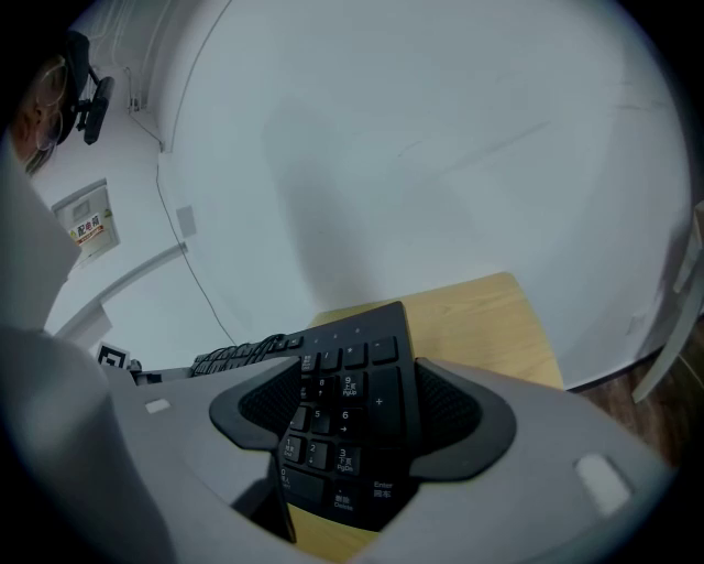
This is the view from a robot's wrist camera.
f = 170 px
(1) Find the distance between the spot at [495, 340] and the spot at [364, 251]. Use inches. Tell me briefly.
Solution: ~11.7 inches
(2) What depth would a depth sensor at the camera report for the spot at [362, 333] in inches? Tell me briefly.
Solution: Estimated at 4.7 inches.
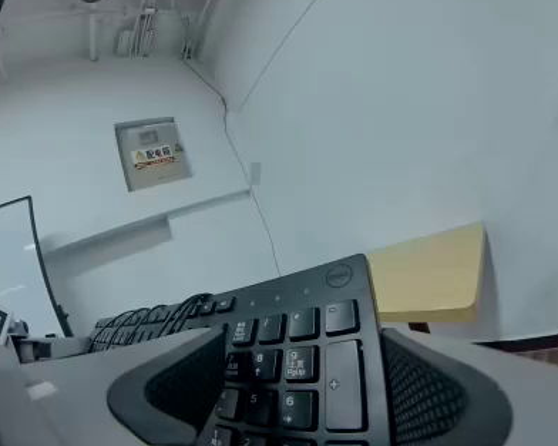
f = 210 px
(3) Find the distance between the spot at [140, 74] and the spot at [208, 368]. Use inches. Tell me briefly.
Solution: ~42.2 inches
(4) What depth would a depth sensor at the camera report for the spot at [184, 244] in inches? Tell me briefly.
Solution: Estimated at 30.5 inches.
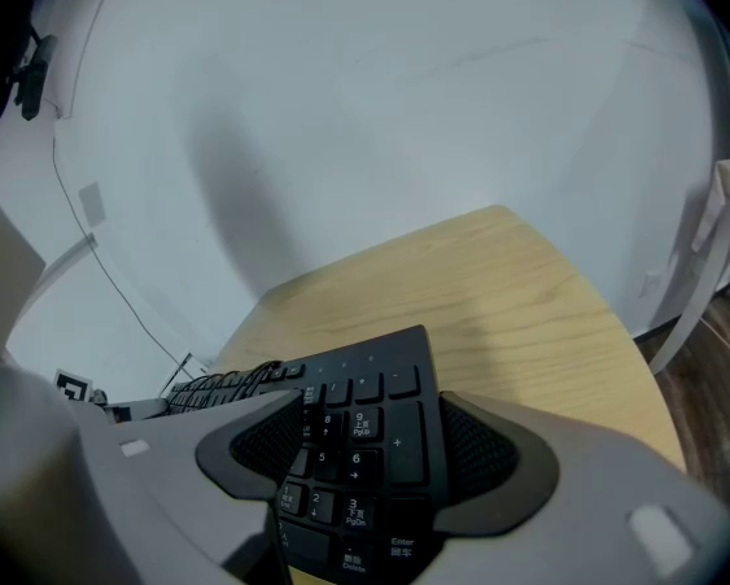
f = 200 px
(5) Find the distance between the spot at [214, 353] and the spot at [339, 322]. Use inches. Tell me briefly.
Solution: ~30.4 inches
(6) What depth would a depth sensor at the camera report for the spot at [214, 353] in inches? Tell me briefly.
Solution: Estimated at 27.0 inches.
